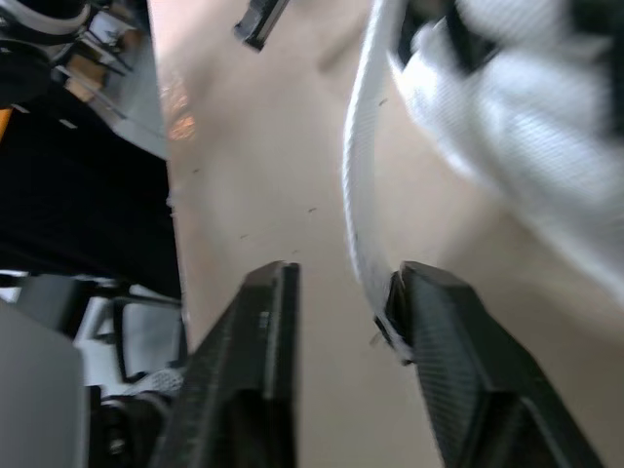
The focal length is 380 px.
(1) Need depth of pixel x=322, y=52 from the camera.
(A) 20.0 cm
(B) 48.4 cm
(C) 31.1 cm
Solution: (A)
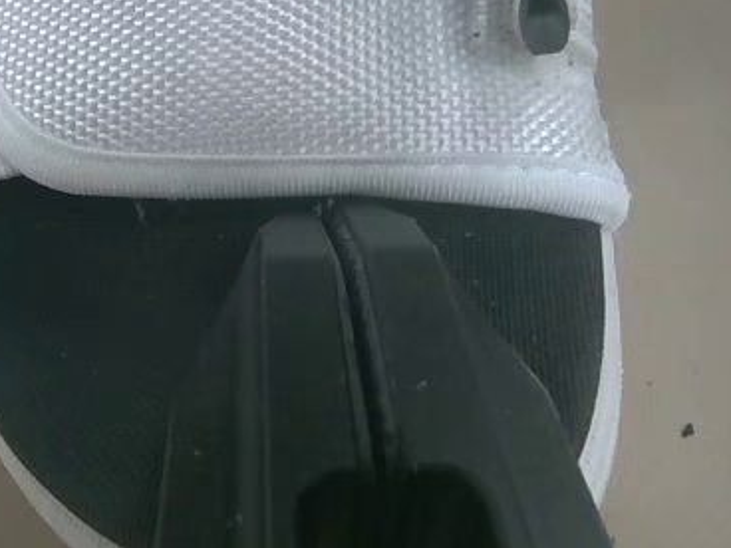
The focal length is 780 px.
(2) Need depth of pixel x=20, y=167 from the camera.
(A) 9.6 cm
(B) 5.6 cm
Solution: (A)
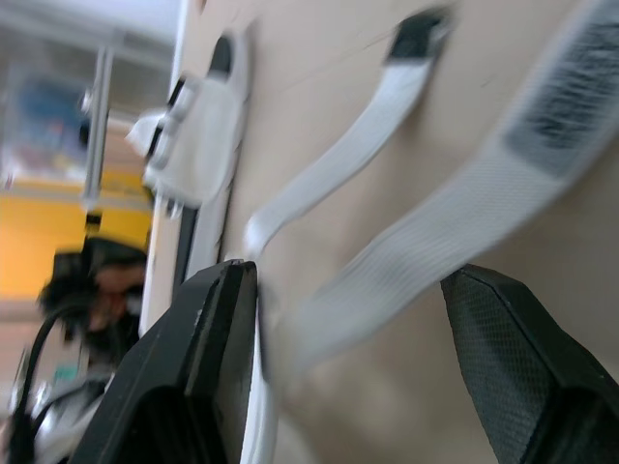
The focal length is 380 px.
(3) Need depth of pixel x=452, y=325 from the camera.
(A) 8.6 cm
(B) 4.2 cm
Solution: (A)
